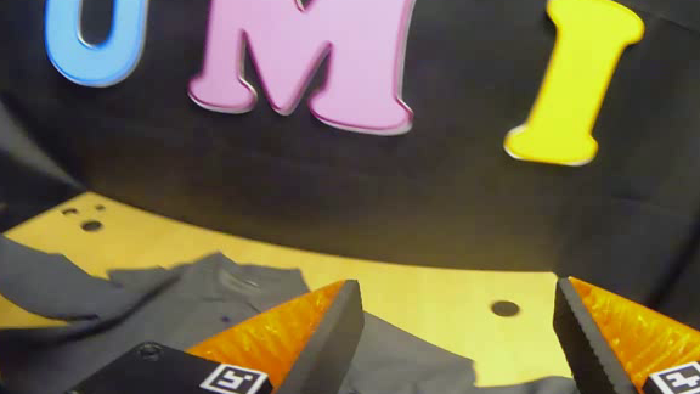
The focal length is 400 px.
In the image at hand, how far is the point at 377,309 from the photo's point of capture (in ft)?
2.063

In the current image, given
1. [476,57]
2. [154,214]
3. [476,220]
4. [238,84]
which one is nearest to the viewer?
[476,57]

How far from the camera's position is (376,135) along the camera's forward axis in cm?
58.4

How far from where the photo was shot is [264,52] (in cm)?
52.7

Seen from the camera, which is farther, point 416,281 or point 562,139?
point 416,281

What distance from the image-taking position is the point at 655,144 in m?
0.519

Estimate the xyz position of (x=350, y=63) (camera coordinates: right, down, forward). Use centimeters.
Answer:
(-0.5, -20.8, 51.8)

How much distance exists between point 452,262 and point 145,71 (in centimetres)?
68.4

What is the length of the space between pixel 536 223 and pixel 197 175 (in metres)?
0.629

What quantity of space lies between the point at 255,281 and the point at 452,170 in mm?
403

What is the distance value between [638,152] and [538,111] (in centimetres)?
22.3

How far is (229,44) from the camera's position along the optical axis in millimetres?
527

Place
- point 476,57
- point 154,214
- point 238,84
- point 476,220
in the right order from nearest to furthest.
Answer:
point 476,57
point 238,84
point 476,220
point 154,214

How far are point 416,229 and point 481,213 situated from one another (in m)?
0.121

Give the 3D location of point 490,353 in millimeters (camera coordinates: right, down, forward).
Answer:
(188, 277, 522)

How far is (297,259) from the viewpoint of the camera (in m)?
0.753

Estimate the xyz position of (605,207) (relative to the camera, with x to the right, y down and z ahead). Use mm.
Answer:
(461, 42, 608)

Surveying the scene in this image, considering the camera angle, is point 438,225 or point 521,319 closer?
point 521,319

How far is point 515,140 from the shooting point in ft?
1.821

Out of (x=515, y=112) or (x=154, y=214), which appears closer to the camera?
(x=515, y=112)

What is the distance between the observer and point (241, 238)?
31.13 inches

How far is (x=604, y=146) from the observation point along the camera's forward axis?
540 mm

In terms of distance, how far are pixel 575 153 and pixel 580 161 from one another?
19 mm
